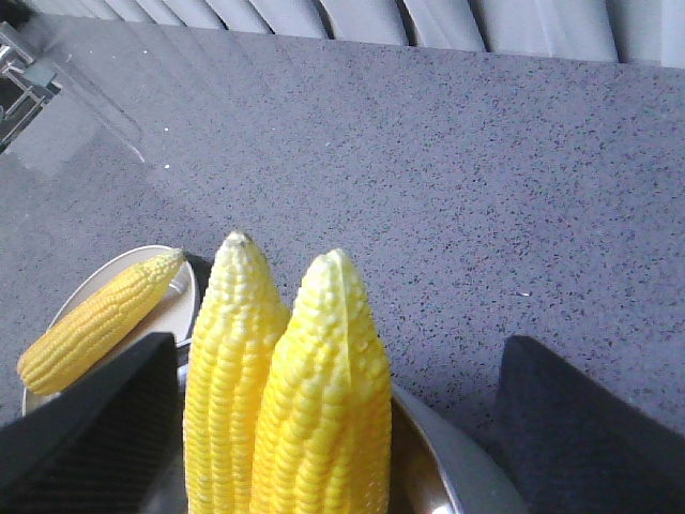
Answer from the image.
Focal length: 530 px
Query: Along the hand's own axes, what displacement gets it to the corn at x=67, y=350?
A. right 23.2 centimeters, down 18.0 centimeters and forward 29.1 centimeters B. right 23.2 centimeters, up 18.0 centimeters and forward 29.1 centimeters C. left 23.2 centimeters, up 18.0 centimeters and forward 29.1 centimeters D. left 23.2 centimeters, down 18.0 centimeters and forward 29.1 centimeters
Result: D. left 23.2 centimeters, down 18.0 centimeters and forward 29.1 centimeters
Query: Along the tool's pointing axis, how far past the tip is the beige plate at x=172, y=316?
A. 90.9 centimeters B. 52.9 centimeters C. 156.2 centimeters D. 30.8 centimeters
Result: D. 30.8 centimeters
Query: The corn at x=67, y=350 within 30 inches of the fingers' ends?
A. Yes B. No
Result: A. Yes
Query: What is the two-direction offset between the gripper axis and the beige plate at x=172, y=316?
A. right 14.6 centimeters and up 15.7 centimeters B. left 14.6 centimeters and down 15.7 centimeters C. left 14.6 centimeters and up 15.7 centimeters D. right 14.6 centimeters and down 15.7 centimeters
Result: B. left 14.6 centimeters and down 15.7 centimeters
